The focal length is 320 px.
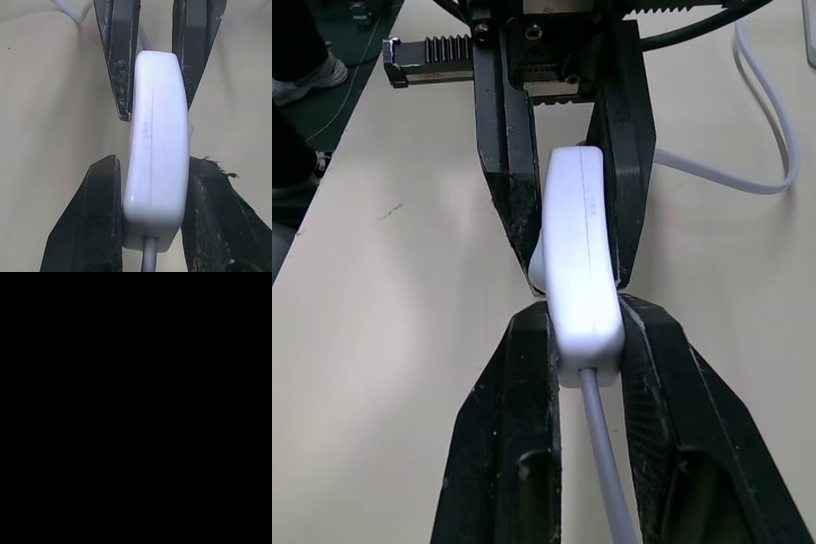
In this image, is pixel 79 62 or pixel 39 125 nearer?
pixel 39 125

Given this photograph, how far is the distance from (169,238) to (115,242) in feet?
0.06

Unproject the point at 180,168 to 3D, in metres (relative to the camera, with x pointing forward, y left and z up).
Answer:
(0.073, -0.010, -0.008)

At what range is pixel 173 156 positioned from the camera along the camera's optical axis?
7.4 centimetres

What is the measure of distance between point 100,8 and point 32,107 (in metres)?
0.13

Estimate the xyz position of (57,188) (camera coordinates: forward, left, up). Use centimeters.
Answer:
(17.3, 4.3, -2.9)

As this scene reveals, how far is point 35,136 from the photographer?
0.651 feet

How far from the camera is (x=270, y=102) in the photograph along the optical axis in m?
0.23

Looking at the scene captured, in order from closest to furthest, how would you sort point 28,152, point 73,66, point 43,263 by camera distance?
1. point 43,263
2. point 28,152
3. point 73,66

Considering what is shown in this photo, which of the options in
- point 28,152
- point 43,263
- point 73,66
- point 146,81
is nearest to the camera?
point 43,263

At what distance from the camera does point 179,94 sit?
85 millimetres

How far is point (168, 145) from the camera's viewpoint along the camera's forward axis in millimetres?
75

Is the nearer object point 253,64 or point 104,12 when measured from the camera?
point 104,12

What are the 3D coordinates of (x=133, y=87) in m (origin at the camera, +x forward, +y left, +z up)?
(0.091, 0.001, 0.014)

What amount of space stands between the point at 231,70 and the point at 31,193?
17.1 cm

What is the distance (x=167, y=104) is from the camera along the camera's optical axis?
0.08 m

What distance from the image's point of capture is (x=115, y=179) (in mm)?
77

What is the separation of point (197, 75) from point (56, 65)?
0.562ft

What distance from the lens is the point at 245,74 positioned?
245 millimetres

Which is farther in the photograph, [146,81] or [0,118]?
[0,118]

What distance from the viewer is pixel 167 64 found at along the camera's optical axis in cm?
9.3

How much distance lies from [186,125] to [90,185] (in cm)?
2.7

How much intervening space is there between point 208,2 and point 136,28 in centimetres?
2.6
